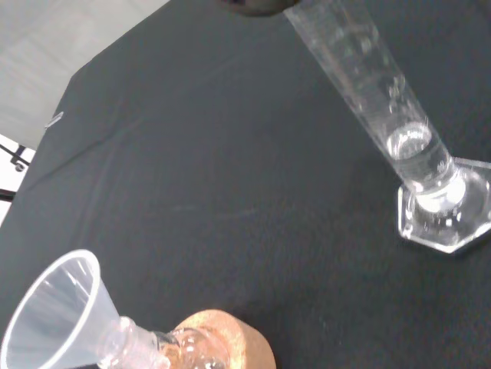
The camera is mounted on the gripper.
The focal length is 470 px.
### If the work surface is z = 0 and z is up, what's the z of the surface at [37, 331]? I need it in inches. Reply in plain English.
Its height is 5 in.

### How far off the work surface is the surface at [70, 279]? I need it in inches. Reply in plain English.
It's 5 in up.

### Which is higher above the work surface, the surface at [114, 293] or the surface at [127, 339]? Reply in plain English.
The surface at [127, 339] is higher.

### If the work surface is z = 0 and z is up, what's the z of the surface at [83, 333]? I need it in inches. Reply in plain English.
Its height is 5 in.

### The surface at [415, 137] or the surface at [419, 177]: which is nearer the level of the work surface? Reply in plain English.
The surface at [419, 177] is lower.

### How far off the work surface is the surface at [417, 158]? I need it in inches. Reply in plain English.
Its height is 2 in.

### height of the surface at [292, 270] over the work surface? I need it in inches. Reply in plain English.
Its height is 0 in.

